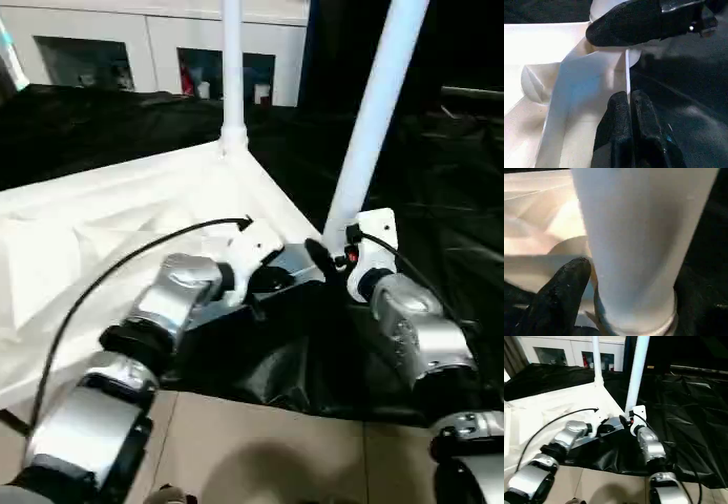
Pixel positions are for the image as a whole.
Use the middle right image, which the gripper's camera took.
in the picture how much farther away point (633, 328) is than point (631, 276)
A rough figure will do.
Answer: 20mm
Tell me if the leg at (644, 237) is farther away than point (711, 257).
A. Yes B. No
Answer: B. No
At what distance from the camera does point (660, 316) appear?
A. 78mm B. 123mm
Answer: A. 78mm
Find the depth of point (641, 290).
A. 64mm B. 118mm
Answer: A. 64mm
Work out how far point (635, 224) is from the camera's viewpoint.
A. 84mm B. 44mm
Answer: B. 44mm
